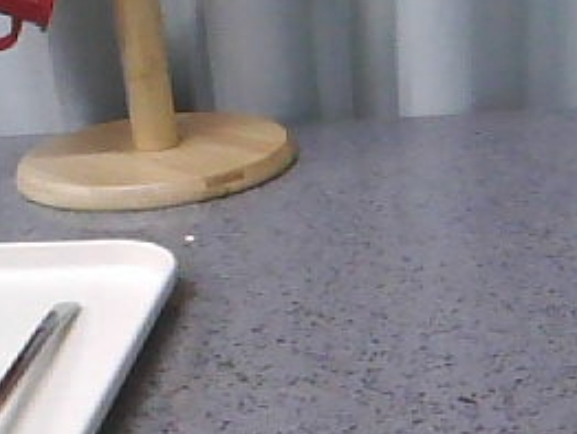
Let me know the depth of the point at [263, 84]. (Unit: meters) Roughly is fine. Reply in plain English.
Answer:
0.67m, roughly.
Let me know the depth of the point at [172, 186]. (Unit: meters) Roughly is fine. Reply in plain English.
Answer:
0.53m, roughly.
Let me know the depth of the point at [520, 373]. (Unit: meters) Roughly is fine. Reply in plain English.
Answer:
0.35m, roughly.
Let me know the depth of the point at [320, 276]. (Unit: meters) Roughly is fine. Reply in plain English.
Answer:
0.44m, roughly.
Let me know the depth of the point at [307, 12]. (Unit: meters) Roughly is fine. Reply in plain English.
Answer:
0.66m, roughly.
